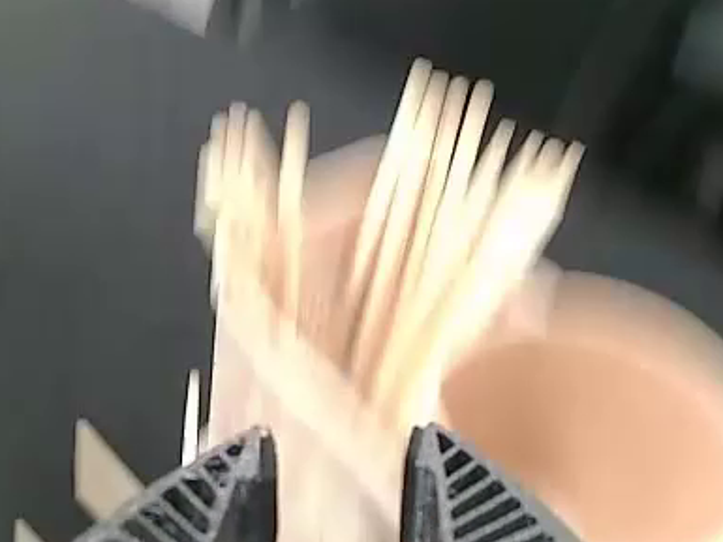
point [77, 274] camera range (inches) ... 15
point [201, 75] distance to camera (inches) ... 18
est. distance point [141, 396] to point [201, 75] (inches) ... 7
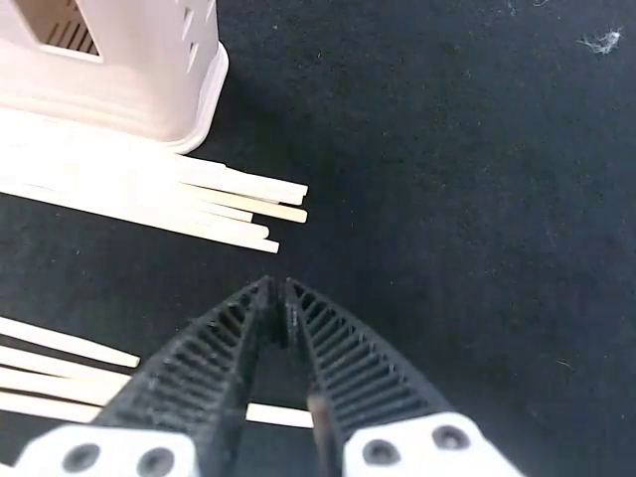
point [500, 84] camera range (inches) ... 9
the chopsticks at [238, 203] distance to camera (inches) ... 8
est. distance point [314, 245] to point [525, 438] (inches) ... 4
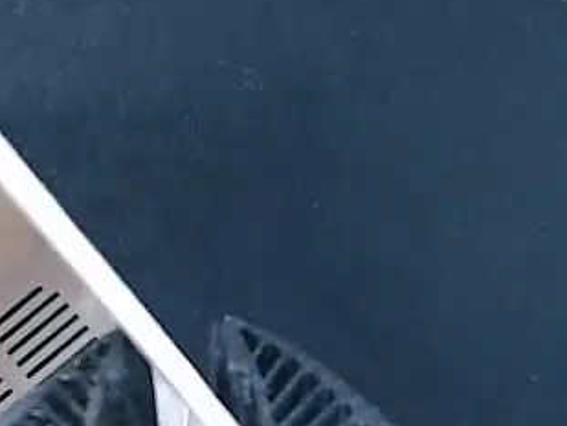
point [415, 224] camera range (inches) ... 12
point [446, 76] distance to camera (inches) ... 13
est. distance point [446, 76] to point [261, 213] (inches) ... 4
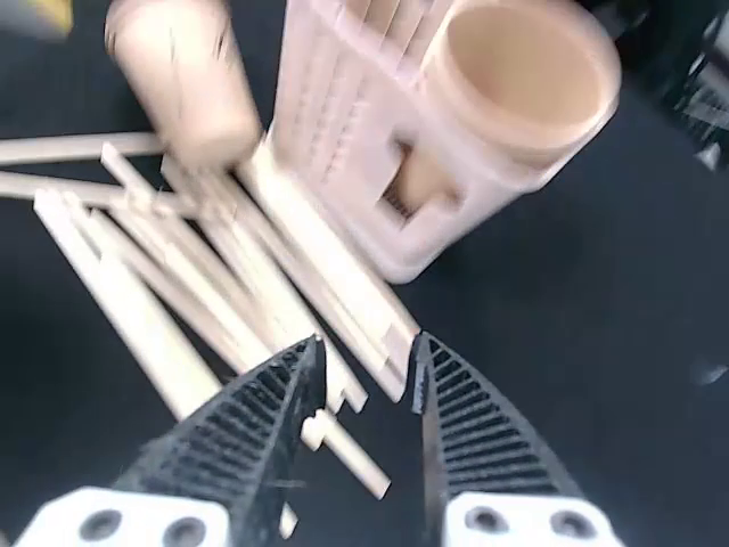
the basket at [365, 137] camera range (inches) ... 11
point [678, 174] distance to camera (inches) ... 17
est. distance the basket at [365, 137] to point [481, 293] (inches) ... 6
